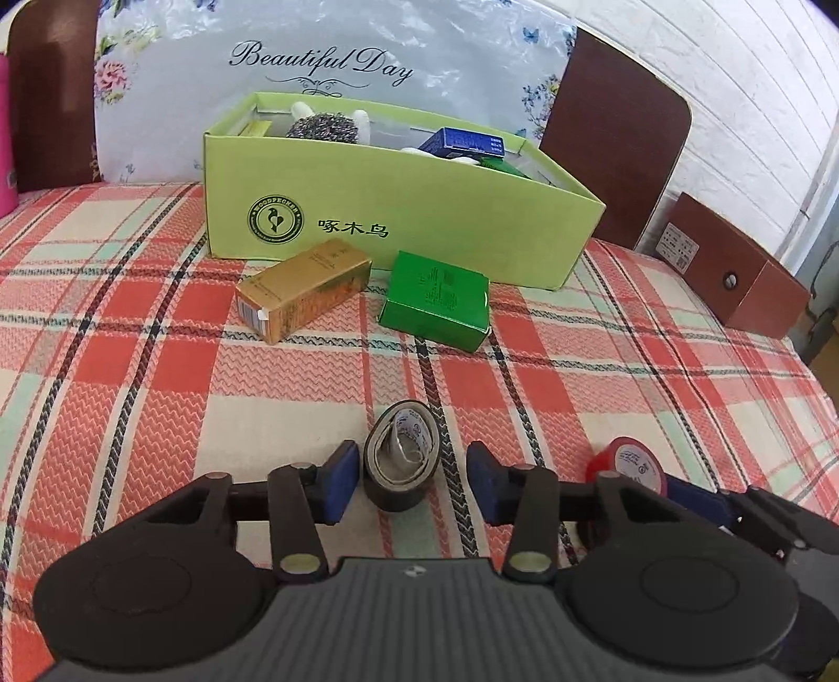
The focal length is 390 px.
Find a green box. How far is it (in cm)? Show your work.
Pixel: (438, 299)
Edges: (387, 287), (489, 317)
Apparent span = sqrt((489 - 387)**2 + (317 - 287)**2) = 106 px
Actual span ~ 6.3 cm
Distance = focal length * actual span / apparent span = 390 * 6.3 / 106 = 23.2 cm
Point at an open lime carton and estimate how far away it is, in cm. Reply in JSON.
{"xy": [398, 220], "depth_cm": 23.8}
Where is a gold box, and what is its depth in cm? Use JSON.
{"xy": [302, 288], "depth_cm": 19.6}
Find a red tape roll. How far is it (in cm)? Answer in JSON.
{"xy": [631, 464], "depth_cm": 16.4}
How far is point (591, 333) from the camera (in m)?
0.283
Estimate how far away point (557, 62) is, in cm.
29.6
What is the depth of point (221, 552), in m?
0.058
